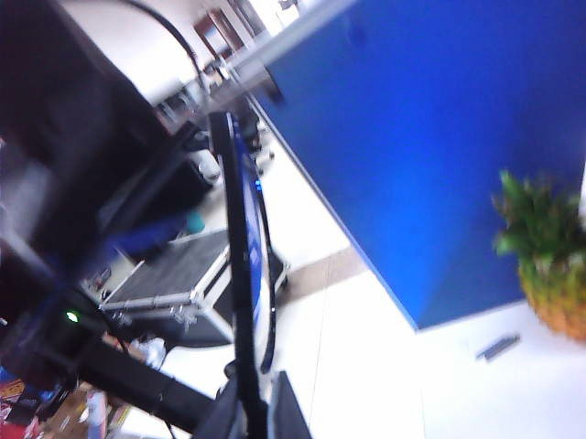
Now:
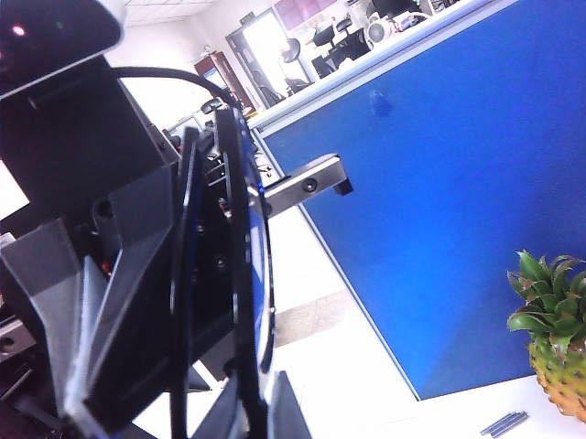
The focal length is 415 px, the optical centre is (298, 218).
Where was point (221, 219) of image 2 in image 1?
moved
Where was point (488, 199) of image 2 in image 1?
[471, 125]
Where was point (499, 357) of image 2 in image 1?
[491, 284]
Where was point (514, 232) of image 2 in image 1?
[499, 157]
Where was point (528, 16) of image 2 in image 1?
out of view
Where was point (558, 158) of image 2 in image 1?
[540, 76]
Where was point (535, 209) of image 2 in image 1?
[519, 132]
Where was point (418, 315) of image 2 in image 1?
[410, 247]
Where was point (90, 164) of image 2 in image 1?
moved
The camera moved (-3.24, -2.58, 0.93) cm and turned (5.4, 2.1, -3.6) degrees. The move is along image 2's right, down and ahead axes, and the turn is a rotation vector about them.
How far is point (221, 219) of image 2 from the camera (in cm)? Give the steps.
Match in image 1: it moved, so can't triangulate
Depth ~ 15.2 cm
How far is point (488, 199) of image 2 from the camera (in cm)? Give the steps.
Match in image 1: (471, 125)
Lens distortion: small
With the camera's turn undone = (471, 125) rotated by (-5.4, -2.1, 3.6) degrees = (455, 177)
Disparity in x = 455 - 488 = -33 px
Pixels from centre = 455 - 298 = 157 px
Depth = (focal length * move right - pixels from centre * move ahead) / disparity = (415 * (-3.24) - 157 * 0.93) / (-33) = (-1344.6 - 146.01) / (-33) = -1490.61 / (-33) = 45.2 cm
